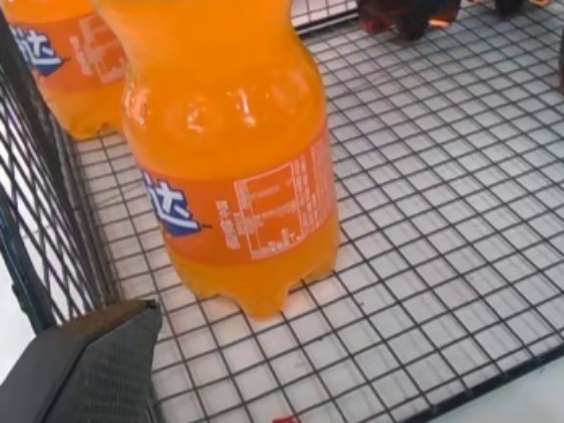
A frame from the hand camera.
From the camera, how far is pixel (493, 154)? Report lengths in centimetres. Return JSON.

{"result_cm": 28.2}

Which is more close to camera, pixel (175, 224) or pixel (553, 224)? Return JSON.

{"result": "pixel (175, 224)"}

Along the viewing direction, how far away is pixel (417, 232)? Report lengths in centimetres. Return JSON.

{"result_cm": 25.2}

depth check: pixel (252, 318) beyond pixel (478, 120)? Return JSON.

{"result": false}

What is the direct line distance between pixel (417, 232) and pixel (553, 224)? Report lengths in centimetres. Return JSON.

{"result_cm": 5.2}

